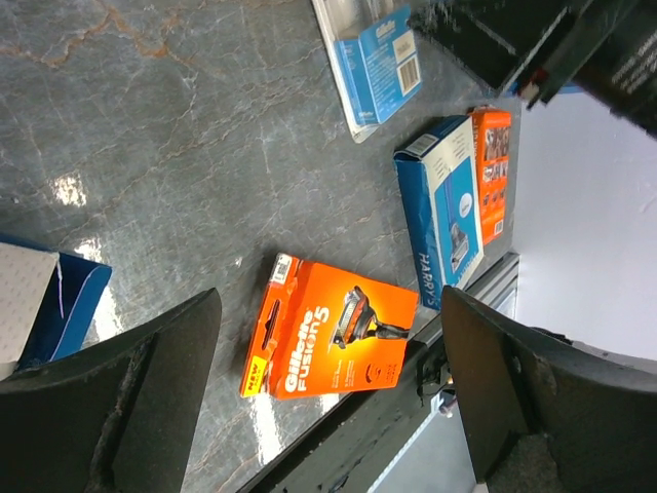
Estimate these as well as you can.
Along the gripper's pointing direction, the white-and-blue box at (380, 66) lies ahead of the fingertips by twenty-three centimetres.
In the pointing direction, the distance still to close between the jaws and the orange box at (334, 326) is seven centimetres.
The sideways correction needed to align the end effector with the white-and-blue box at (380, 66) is four centimetres right.
